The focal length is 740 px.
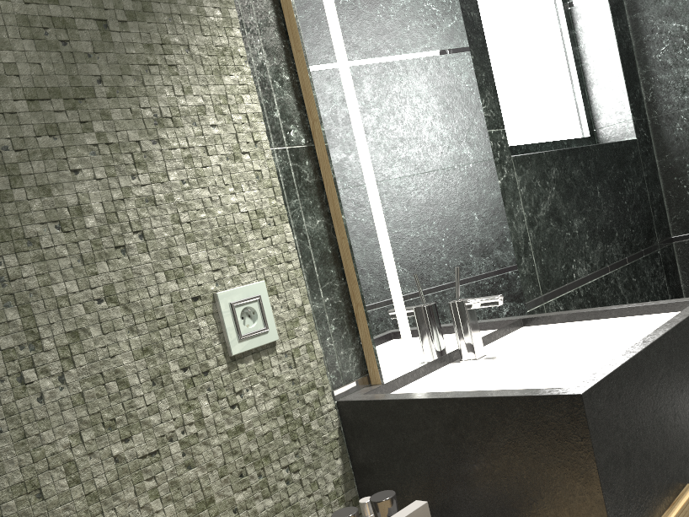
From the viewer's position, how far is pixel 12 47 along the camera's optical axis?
1.29 meters

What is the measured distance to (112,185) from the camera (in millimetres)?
1372

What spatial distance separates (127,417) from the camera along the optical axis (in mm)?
1327

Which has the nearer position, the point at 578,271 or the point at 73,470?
the point at 73,470

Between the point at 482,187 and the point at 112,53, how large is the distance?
3.59 feet

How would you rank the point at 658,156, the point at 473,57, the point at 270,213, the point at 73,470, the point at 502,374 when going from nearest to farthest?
1. the point at 73,470
2. the point at 270,213
3. the point at 502,374
4. the point at 473,57
5. the point at 658,156

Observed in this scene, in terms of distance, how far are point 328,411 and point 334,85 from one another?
75cm

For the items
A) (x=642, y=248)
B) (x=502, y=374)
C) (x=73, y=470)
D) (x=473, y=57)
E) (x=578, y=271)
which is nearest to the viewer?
(x=73, y=470)

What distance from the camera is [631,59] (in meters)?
3.17

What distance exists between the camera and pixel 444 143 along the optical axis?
2019mm

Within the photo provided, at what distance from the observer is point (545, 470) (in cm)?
131

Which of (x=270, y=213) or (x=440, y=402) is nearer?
(x=440, y=402)

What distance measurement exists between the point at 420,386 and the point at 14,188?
37.0 inches

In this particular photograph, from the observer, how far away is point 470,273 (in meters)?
2.02

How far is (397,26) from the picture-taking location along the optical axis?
1.95 meters

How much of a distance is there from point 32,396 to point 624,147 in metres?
2.52

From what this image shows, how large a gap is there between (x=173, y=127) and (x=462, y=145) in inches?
35.4

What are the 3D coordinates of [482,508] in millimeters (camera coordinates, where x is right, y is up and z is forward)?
(273, -497, 1430)

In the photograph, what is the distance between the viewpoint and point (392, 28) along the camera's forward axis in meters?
1.93

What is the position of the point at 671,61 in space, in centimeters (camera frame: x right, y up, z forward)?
(145, 87, 314)

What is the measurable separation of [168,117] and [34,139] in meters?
0.27

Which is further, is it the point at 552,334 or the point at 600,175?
the point at 600,175

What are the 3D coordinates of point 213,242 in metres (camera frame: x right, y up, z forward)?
(-0.26, 0.03, 1.50)
